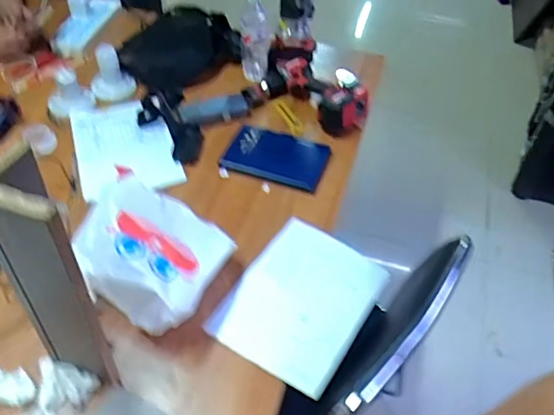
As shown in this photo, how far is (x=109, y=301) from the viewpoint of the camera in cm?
86.9

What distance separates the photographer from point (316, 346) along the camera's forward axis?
0.854 m

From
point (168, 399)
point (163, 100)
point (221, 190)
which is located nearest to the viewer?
point (168, 399)

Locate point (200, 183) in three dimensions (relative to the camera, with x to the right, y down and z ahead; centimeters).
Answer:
(-16.0, -5.1, 107.5)

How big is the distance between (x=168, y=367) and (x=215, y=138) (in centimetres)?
50.8

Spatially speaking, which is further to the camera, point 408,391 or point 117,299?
point 408,391

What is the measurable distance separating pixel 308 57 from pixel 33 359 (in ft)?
2.973

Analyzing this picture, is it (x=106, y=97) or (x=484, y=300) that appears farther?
(x=484, y=300)

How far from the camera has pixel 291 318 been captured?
875 mm

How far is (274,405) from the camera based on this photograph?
80.3 centimetres

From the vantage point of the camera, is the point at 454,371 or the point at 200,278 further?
the point at 454,371

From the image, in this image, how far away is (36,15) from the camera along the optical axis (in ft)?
4.803

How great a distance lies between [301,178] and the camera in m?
1.062

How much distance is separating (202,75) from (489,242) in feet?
3.735

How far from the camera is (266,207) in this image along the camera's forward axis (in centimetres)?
108.2

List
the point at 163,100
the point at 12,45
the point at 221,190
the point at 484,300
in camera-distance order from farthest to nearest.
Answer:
the point at 484,300
the point at 12,45
the point at 163,100
the point at 221,190

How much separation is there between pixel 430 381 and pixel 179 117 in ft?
3.441

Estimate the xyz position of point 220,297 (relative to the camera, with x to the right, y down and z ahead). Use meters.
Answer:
(-0.096, 0.151, 0.879)

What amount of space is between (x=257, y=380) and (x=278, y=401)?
4.4 cm

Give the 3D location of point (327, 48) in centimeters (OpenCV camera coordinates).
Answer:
(12.9, -40.9, 134.9)

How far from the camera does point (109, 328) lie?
867 mm

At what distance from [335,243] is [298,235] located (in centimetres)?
6.8

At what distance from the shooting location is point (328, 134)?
1.148m
